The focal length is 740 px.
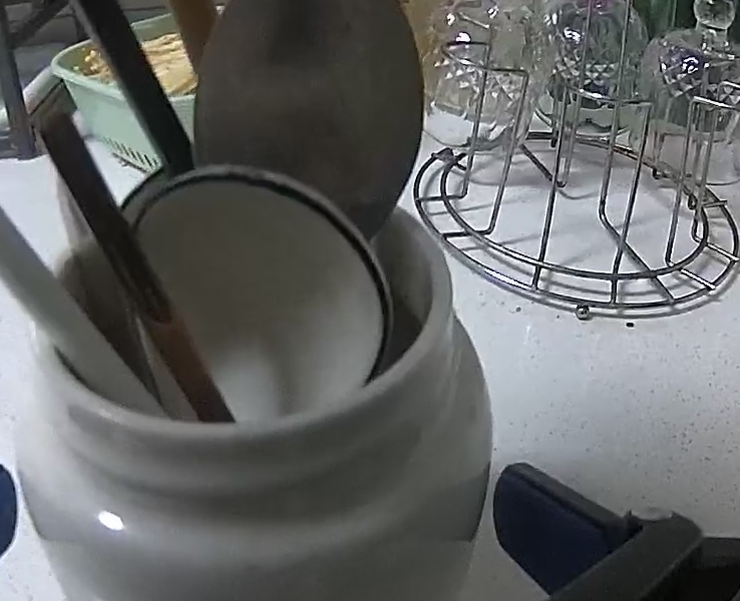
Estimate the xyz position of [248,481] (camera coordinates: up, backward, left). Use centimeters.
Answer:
(-2.1, -8.5, 1.4)

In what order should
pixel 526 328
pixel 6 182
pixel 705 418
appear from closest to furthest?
pixel 705 418 → pixel 526 328 → pixel 6 182

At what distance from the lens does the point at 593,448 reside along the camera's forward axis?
0.251 metres

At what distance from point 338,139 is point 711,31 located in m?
0.304

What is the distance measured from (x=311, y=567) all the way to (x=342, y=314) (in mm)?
34

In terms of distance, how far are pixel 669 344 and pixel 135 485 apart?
26.2 cm

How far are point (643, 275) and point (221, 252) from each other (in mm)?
258

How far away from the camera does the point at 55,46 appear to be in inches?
20.74

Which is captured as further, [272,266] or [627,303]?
[627,303]

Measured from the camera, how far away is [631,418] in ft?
0.862

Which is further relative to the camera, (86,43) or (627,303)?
(86,43)

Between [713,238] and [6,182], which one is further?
[6,182]

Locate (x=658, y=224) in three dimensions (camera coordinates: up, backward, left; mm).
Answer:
(38, -363, -150)

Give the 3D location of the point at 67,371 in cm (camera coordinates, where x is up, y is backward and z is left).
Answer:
(-0.9, -8.8, 3.8)

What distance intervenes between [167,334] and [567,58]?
303mm

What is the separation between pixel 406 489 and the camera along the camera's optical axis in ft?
0.323

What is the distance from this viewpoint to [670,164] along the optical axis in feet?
1.235

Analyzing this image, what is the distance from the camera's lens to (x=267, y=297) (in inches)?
3.95

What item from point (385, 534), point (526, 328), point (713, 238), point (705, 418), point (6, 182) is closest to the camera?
point (385, 534)

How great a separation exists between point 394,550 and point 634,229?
0.300m

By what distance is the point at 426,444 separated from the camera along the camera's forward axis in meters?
0.100

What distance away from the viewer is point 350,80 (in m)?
0.102

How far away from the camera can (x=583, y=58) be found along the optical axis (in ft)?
1.129
